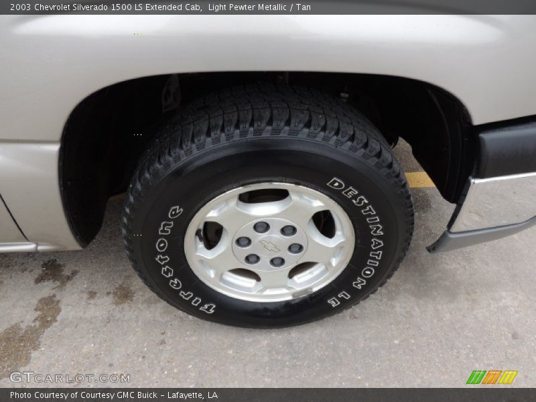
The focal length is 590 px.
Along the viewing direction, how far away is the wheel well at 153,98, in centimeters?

~167.7 cm

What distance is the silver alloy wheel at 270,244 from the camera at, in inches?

~60.3 in

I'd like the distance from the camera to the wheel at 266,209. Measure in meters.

~1.480 m

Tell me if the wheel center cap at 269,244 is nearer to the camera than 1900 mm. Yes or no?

yes

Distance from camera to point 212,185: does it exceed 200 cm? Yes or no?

no

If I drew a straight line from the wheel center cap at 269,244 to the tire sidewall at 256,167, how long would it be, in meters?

~0.252 m

